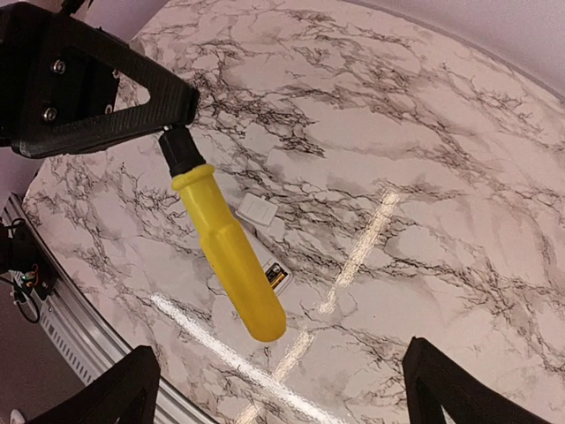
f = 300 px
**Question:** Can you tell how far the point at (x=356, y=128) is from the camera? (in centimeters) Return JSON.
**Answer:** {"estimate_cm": 40.5}

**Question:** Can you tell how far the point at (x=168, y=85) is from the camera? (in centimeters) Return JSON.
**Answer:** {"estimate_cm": 10.8}

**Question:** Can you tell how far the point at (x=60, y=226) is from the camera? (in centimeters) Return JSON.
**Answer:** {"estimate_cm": 48.1}

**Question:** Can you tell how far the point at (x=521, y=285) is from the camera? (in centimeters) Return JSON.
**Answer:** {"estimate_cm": 29.9}

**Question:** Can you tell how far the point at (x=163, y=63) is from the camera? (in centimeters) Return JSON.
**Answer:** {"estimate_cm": 53.0}

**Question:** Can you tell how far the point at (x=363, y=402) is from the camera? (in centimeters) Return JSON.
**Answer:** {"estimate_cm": 30.9}

